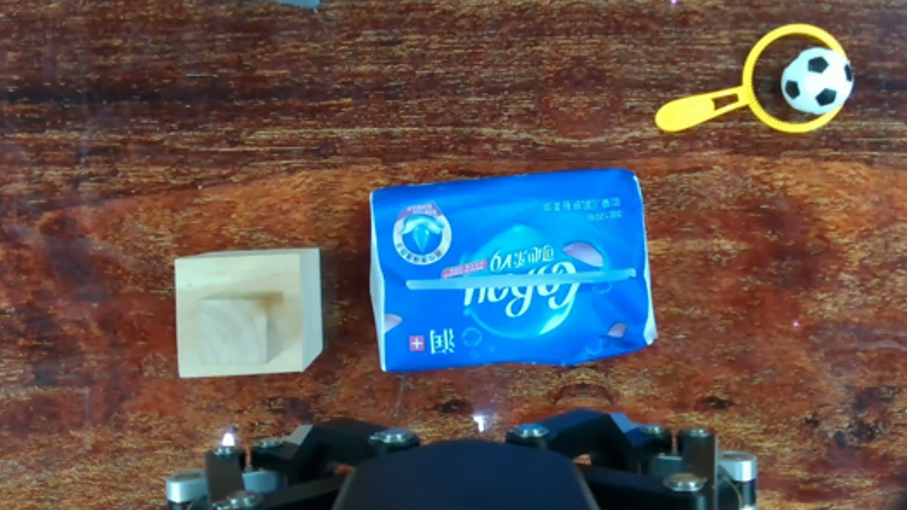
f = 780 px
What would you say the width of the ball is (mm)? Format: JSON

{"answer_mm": 34}

